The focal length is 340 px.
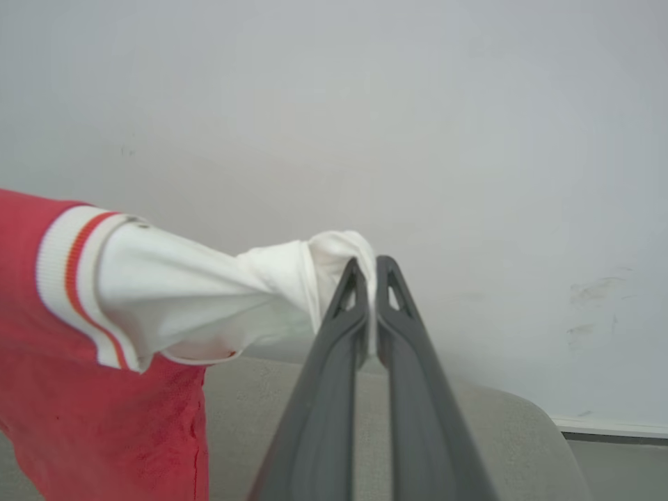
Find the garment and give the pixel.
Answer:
(202, 291)

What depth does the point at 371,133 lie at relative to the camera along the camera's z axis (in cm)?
43.7

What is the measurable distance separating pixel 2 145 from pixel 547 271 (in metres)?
0.842

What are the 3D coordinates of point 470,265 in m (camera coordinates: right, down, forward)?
(0.218, 0.024, 0.527)

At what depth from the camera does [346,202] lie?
492 millimetres

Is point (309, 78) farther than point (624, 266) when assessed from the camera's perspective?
No

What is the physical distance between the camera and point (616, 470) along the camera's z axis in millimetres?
660

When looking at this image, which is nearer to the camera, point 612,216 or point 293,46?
point 293,46

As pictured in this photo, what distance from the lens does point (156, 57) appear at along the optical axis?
1.383 feet

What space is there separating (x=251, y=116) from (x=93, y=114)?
0.697 ft

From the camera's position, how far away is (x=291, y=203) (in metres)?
0.502

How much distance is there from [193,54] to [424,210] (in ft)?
1.161

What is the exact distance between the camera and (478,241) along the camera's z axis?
0.504 meters

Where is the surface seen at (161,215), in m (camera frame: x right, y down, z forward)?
(-0.258, -0.053, 0.536)

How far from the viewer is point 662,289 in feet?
1.699

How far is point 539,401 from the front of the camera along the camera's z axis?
2.276ft

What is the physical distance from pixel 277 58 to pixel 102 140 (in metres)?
0.273

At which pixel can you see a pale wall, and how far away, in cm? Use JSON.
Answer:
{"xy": [481, 140], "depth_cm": 42.6}

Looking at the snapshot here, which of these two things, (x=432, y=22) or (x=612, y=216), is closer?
(x=432, y=22)
